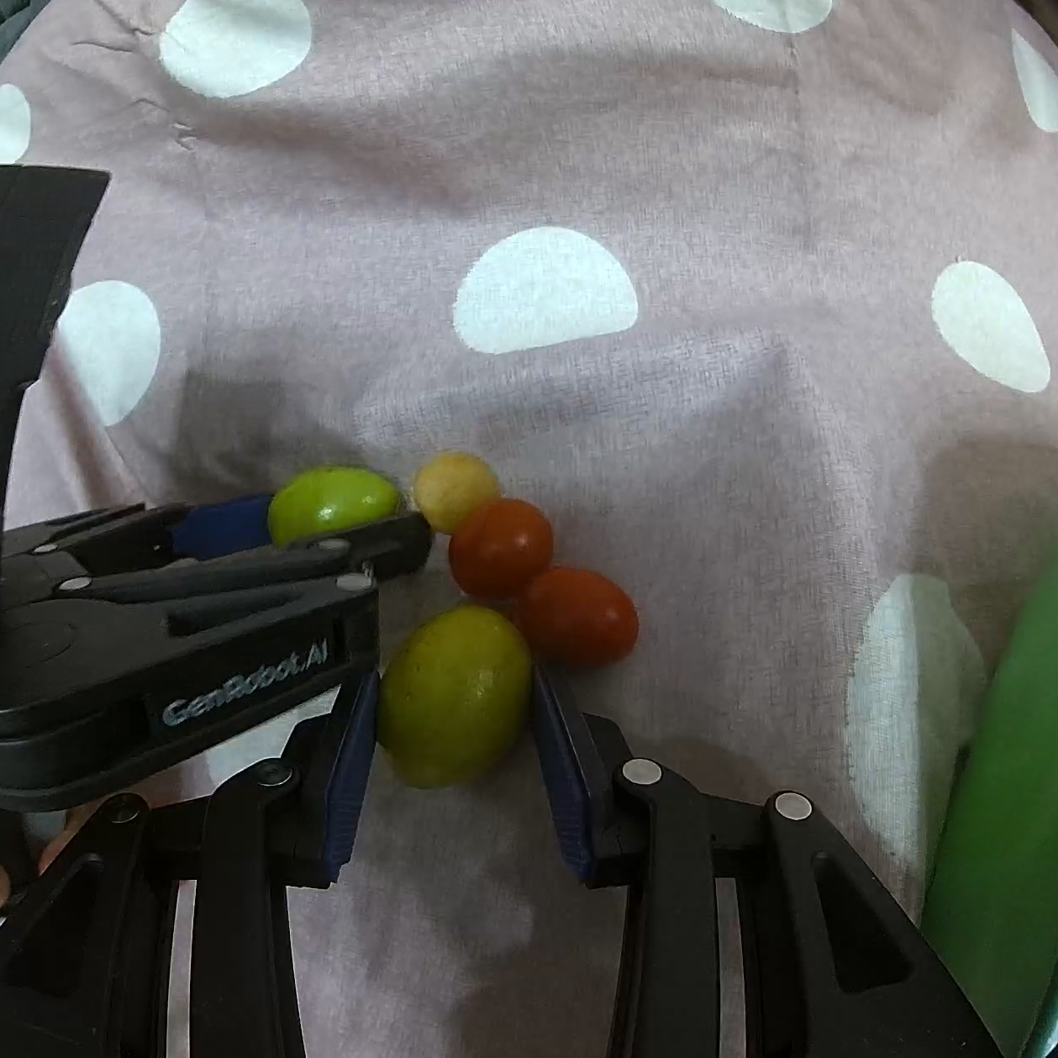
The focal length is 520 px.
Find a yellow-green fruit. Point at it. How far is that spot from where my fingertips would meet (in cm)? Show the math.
Where the fingertips would meet: at (460, 683), depth ≈ 12.9 cm
Yellow-green fruit: at (454, 693), depth ≈ 10.7 cm
Ahead = object depth − fingertip depth = 10.7 − 12.9 = -2.2 cm
Right of the fingertips ≈ -0.2 cm
Down from the fingertips ≈ -0.4 cm
Straight-line distance = √(ahead² + right² + down²) = √((-2.2)² + (-0.2)² + (-0.4)²) = 2.2 cm
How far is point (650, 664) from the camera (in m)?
0.117
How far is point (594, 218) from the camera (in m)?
0.168
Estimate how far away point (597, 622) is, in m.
0.116
